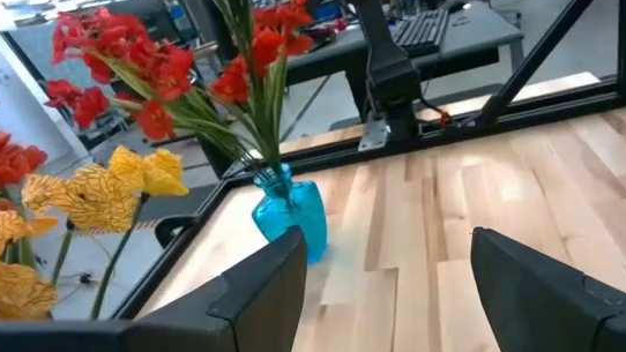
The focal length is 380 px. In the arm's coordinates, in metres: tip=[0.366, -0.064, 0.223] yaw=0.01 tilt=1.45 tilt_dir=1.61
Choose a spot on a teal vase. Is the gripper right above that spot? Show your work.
Teal vase: at (289, 215)
Where the gripper would land: below the image
Error right in the image: about -0.137 m
Error up in the image: about 0.291 m
Image right, in the arm's axes = (cos(yaw), sin(yaw)) = (cos(0.01), sin(0.01)) = (1.000, 0.010)
Image up, in the arm's axes = (-sin(yaw), cos(yaw)) = (-0.010, 1.000)
Move = error right * image right + error up * image up = -0.137 * (1.000, 0.010) + 0.291 * (-0.010, 1.000) = (-0.140, 0.290) m
Target = tip + move = (0.366, -0.064) + (-0.140, 0.290) = (0.226, 0.226) m
Distance to move = sqrt((-0.140)^2 + 0.290^2) = 0.322 m
Lined up (within 0.02 m)? 0.322 >= 0.02, so no
